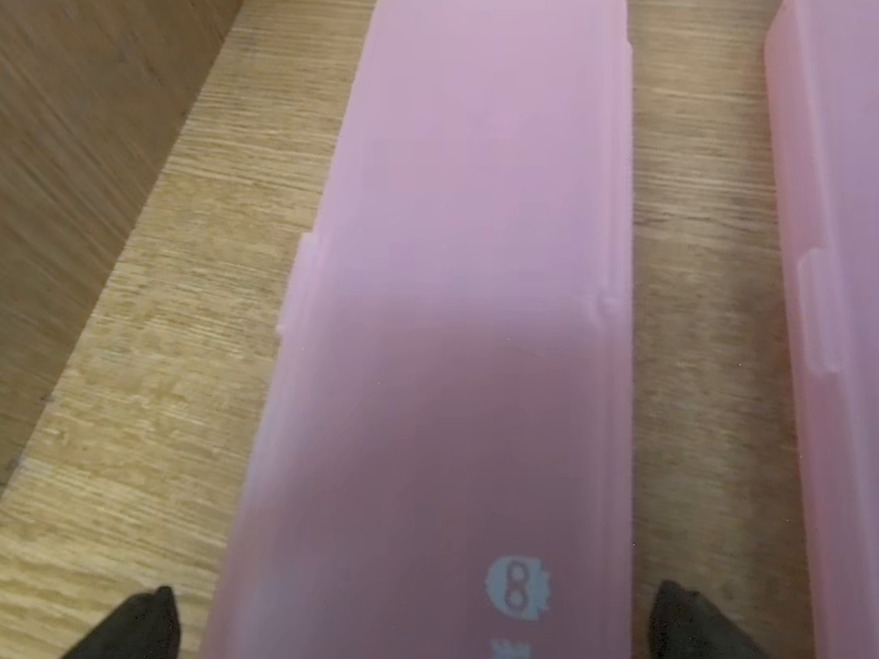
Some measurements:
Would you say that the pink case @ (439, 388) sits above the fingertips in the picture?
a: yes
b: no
a: yes
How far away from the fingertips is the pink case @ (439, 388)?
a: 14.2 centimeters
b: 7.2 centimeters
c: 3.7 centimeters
c: 3.7 centimeters
